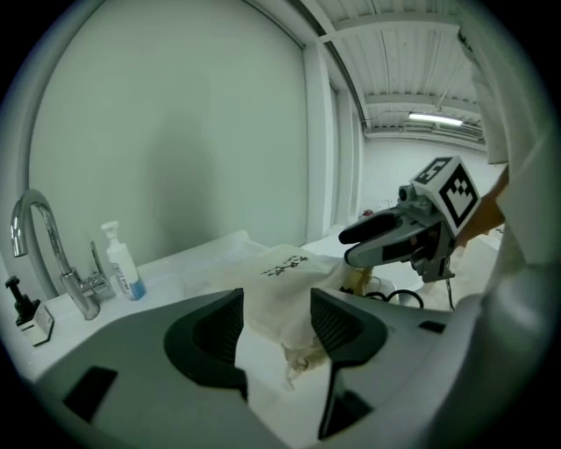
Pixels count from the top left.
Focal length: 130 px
the point at (257, 284) distance from viewpoint = 21 centimeters
the point at (318, 229) depth estimate = 121 centimeters
distance from the point at (324, 231) to the point at (308, 285) = 115 centimeters
the point at (327, 167) distance to camera = 106 centimeters
depth to the point at (189, 271) = 31 centimeters
the point at (180, 197) depth from viewpoint = 41 centimeters
measured depth of the point at (324, 231) = 126 centimeters
point-to-point distance the point at (180, 197)–the point at (327, 167) = 108 centimeters
